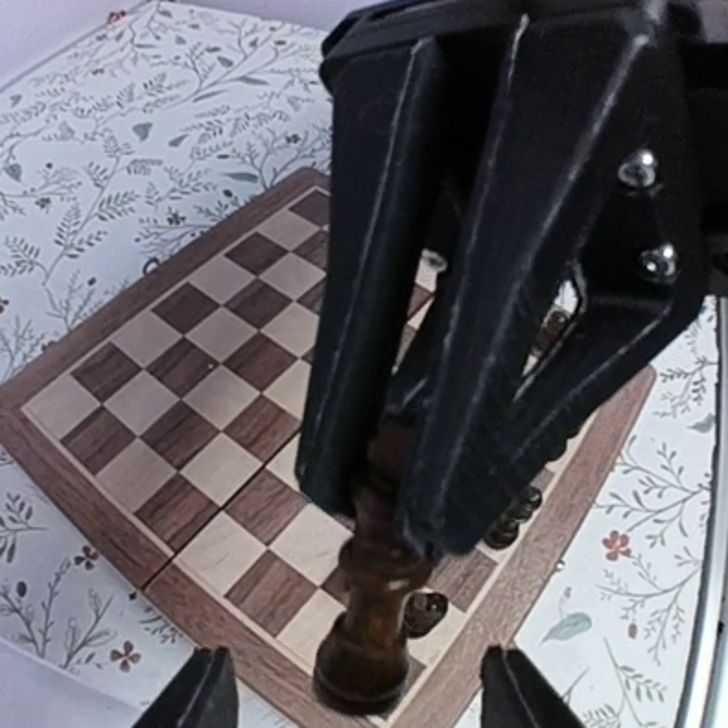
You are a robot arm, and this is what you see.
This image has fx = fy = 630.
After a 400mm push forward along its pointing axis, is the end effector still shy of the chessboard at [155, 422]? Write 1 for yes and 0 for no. 0
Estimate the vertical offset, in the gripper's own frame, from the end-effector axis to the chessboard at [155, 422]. Down by 74mm
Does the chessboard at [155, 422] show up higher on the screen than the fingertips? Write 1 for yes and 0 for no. 1
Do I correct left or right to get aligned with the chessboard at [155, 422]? Left
